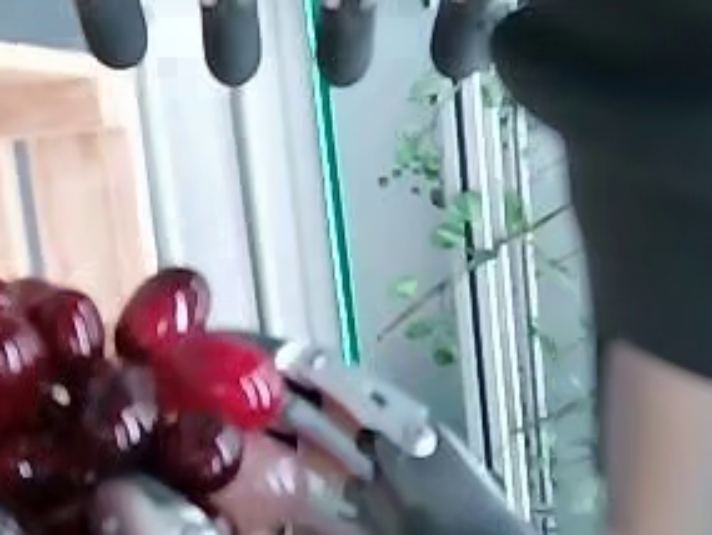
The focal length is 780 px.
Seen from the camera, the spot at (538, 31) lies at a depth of 6.5 cm.
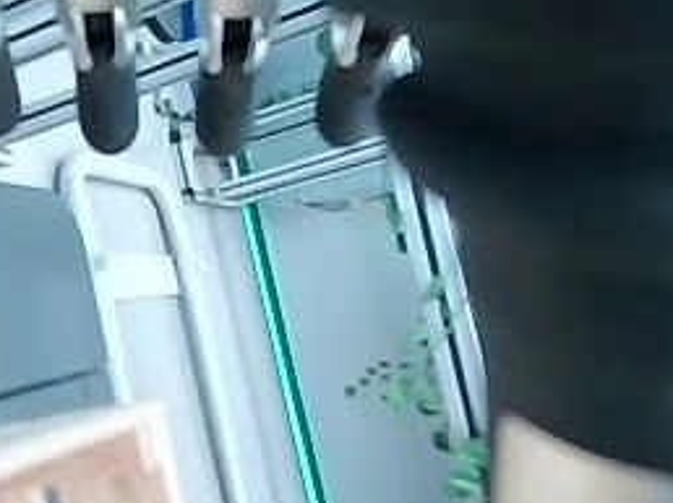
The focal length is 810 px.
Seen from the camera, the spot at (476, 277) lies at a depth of 7.1 cm.
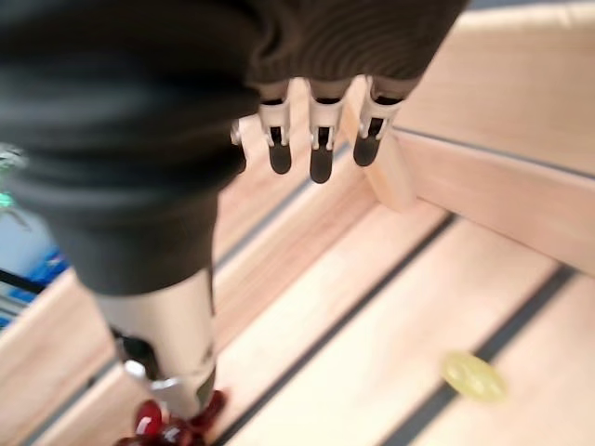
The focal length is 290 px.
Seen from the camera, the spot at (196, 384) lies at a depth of 9.7 cm.
